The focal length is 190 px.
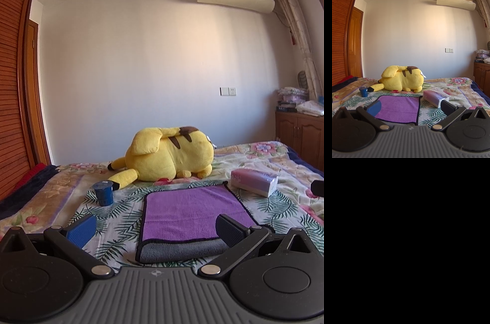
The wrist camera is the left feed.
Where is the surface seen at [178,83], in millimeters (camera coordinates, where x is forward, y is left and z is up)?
(1628, -159, 740)

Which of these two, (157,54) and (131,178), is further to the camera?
(157,54)

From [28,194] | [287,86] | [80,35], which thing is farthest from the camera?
[287,86]

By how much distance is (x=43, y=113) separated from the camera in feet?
5.330

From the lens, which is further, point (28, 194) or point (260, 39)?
point (260, 39)

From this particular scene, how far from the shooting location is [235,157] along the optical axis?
3.160 ft

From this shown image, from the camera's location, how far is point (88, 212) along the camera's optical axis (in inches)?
20.40

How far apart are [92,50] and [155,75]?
67.8 centimetres

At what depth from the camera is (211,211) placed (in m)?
0.472

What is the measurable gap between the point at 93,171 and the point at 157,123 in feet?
3.153

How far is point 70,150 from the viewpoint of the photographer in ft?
5.790

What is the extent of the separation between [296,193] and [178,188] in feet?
1.459

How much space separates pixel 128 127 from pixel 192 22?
4.148ft

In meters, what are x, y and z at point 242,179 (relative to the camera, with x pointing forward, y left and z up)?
(0.575, -0.269, -0.055)

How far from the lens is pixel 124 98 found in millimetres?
1646

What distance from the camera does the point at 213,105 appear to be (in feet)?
5.562

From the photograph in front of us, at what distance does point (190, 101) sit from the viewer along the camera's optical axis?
5.518ft

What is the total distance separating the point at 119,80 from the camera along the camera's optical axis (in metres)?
1.594

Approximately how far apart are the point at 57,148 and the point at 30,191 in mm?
1298

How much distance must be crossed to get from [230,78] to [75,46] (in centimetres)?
157.6

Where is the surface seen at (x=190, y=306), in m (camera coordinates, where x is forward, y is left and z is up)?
(0.041, -0.009, -0.041)

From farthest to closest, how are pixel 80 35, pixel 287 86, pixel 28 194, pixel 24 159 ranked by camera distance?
1. pixel 287 86
2. pixel 80 35
3. pixel 24 159
4. pixel 28 194

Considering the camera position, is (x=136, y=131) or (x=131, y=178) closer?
(x=131, y=178)
